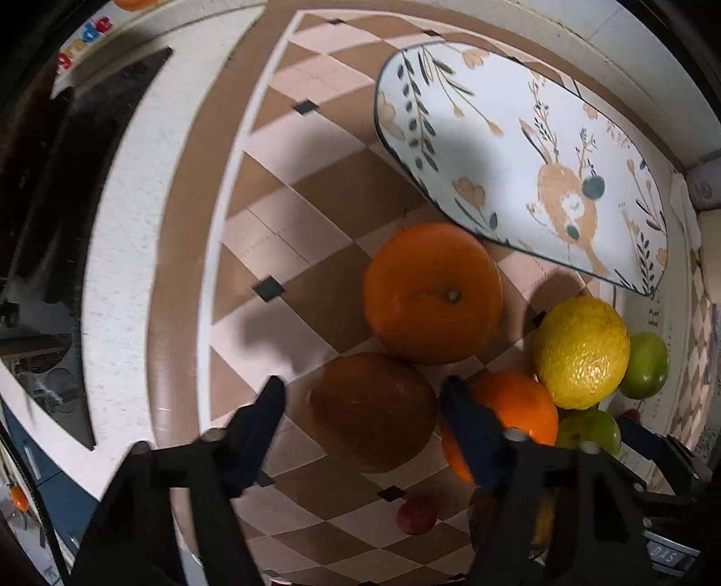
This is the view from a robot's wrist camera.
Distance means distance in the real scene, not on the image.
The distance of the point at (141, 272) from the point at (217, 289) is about sixty-five millimetres.
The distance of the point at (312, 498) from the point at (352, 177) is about one hundred ninety-six millimetres.
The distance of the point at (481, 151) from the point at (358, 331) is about one hundred thirty-one millimetres.
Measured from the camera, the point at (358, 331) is one hundred forty-three millimetres away.
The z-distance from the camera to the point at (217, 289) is one hundred forty millimetres.
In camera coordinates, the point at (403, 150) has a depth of one hundred twenty-one millimetres.
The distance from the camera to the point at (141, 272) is one hundred thirty-eight millimetres.
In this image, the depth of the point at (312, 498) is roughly one hundred forty-three millimetres.
